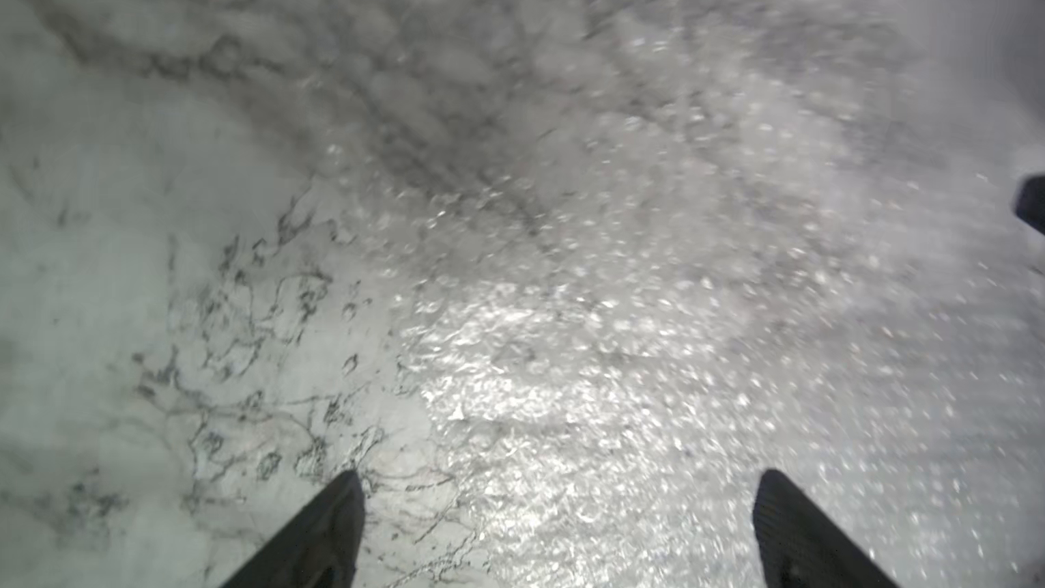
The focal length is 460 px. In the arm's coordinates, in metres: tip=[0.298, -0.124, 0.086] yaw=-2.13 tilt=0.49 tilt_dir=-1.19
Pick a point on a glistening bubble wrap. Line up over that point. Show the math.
Glistening bubble wrap: pixel (625, 312)
Where the gripper would land: (486, 361)
Offset right in the image ≈ 0.055 m
Offset up in the image ≈ 0.013 m
Image right, in the arm's axes = (cos(yaw), sin(yaw)) = (cos(-2.13), sin(-2.13)) = (-0.531, -0.848)
Image up, in the arm's axes = (-sin(yaw), cos(yaw)) = (0.848, -0.531)
Move = offset right × image right + offset up × image up = 0.055 × (-0.531, -0.848) + 0.013 × (0.848, -0.531) = (-0.018, -0.054) m
New position = tip + move = (0.298, -0.124) + (-0.018, -0.054) = (0.280, -0.178) m
Distance to move = √((-0.018)² + (-0.054)²) = 0.057 m
Lined up before moving (within 0.02 m)? 0.057 ≥ 0.02, so no
